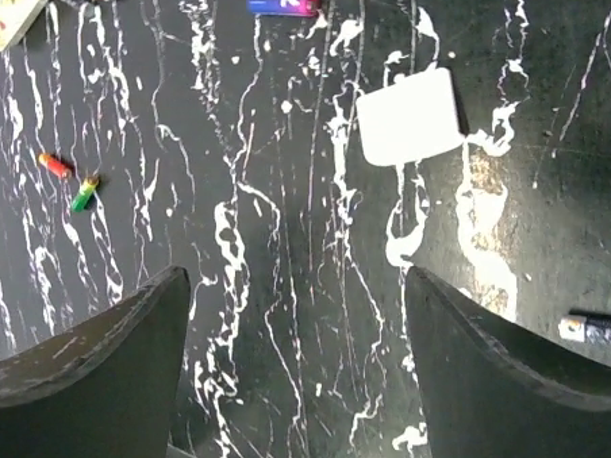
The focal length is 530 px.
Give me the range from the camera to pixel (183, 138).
It's roughly 14 in from the lens.

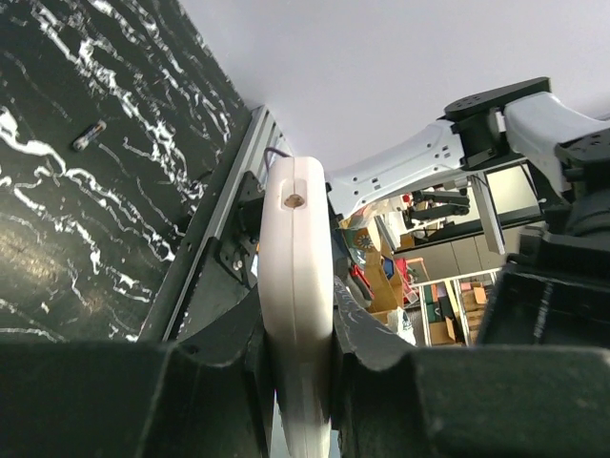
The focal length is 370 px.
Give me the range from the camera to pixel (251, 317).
It's roughly 4 in from the lens.

